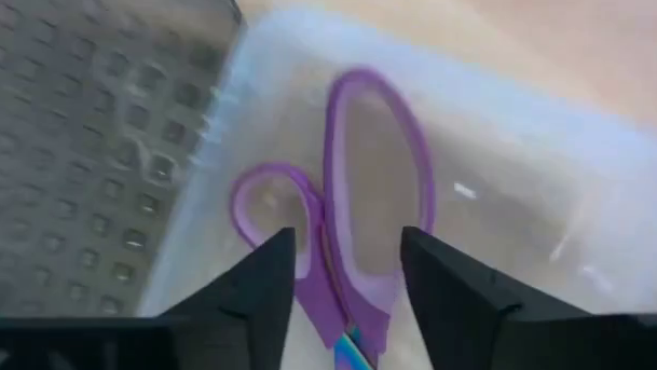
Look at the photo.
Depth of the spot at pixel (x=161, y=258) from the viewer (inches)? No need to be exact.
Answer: About 6in
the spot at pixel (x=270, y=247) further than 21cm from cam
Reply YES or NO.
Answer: NO
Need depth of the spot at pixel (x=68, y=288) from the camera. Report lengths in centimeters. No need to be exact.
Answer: About 18cm
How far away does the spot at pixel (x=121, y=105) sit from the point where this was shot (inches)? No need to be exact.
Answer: About 7in
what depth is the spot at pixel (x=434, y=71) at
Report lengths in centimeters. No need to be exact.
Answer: About 14cm
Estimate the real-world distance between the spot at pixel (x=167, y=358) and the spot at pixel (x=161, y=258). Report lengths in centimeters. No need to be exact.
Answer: About 15cm
